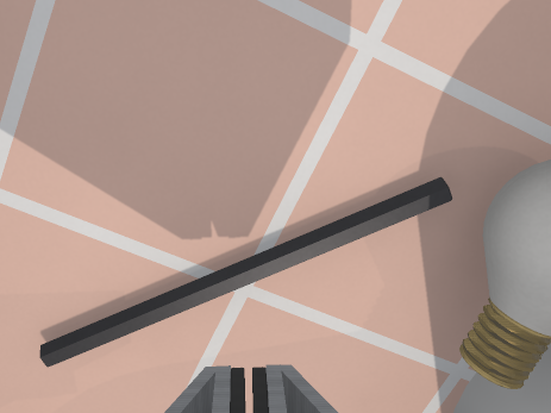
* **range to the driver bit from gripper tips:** 25mm.
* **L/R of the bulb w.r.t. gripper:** Right.
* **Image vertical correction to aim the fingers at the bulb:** Up.
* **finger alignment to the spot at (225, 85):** Left by 4mm, up by 41mm.
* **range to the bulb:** 79mm.
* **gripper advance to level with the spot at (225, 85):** 29mm.
